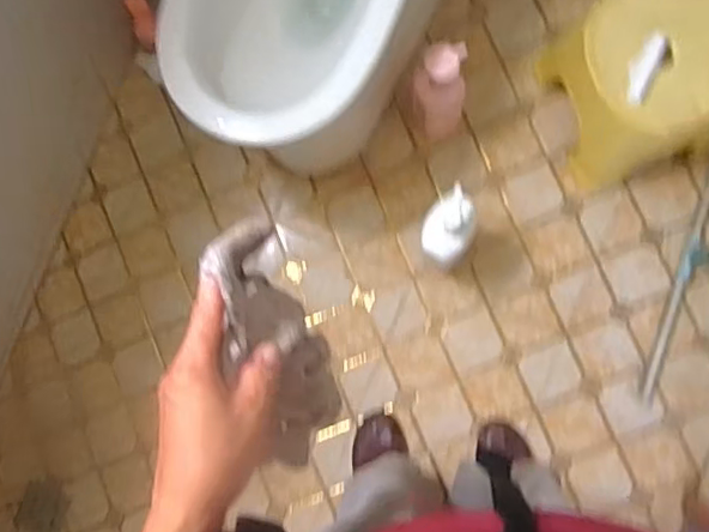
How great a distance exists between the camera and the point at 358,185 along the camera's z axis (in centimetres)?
137.0

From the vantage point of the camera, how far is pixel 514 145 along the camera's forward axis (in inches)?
54.17

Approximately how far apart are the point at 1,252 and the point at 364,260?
2.302 ft

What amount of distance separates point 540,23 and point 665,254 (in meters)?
0.479

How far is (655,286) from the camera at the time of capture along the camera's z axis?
4.268 feet

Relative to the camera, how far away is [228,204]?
1.406 m

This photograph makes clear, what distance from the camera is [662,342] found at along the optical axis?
1.294m

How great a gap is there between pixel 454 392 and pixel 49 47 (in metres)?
0.987

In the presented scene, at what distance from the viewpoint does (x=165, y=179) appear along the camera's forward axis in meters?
1.412

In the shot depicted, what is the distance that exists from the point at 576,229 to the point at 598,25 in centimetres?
36.3

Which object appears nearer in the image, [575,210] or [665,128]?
[665,128]

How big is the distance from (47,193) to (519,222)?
0.932 metres

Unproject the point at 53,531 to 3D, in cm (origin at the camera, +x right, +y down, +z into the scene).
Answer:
(-58.5, 51.4, 130.6)

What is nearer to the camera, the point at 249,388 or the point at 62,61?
the point at 249,388

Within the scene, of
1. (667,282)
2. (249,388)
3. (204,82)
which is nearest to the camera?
(249,388)

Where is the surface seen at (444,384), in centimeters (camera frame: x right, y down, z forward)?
(16.2, 21.9, 131.5)

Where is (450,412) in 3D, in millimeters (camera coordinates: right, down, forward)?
(172, 270, 1304)

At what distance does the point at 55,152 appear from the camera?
140.1cm

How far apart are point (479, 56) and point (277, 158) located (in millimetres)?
429

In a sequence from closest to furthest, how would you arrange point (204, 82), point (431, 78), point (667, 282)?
point (204, 82) < point (431, 78) < point (667, 282)

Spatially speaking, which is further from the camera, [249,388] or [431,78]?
[431,78]

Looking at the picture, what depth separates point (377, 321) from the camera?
4.385 ft

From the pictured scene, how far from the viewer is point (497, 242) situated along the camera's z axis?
1.332 metres
